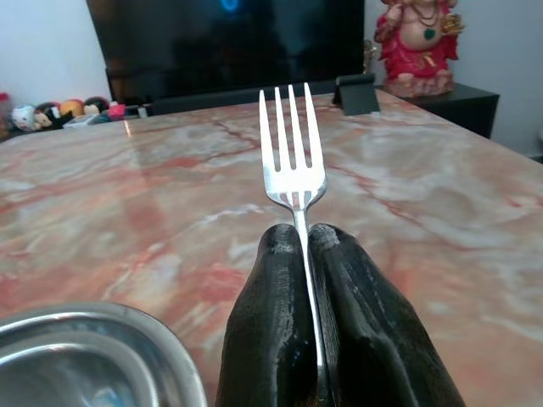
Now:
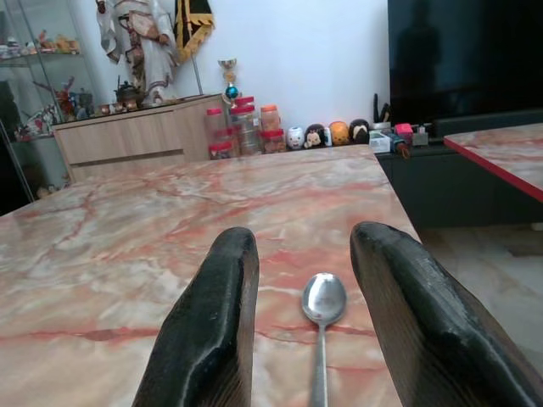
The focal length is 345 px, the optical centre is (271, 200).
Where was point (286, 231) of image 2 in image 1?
[40, 241]
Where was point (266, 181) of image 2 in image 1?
[80, 159]
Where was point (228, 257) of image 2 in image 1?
on the gripper
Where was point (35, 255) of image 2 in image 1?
out of view
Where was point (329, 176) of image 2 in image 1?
[158, 150]
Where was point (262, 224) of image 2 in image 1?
[18, 230]
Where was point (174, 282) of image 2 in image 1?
out of view
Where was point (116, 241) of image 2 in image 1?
out of view
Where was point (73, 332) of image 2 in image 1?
out of view
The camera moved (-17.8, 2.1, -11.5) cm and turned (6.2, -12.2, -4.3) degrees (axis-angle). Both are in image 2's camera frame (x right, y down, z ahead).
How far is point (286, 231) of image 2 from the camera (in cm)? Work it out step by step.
Same point in image 1: (40, 241)
Lens distortion: small
Without the rotation = (40, 241) rotated by (-6.2, 12.2, 4.3) degrees = (128, 260)
Parallax in x = 128 - 286 = -158 px
Pixels from centre = 128 - 271 = -143 px
Depth = (focal length * move right - pixels from centre * move ahead) / parallax = (345 * (-17.8) - (-143) * (-11.5)) / (-158) = (-6141 - 1644.5) / (-158) = -7785.5 / (-158) = 49.3 cm
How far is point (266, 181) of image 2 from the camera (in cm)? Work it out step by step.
Same point in image 1: (80, 159)
Lens distortion: small
Without the rotation = (80, 159) rotated by (-6.2, 12.2, 4.3) degrees = (170, 188)
Parallax in x = 170 - 266 = -96 px
Pixels from centre = 170 - 271 = -101 px
Depth = (focal length * move right - pixels from centre * move ahead) / parallax = (345 * (-17.8) - (-101) * (-11.5)) / (-96) = (-6141 - 1161.5) / (-96) = -7302.5 / (-96) = 76.1 cm
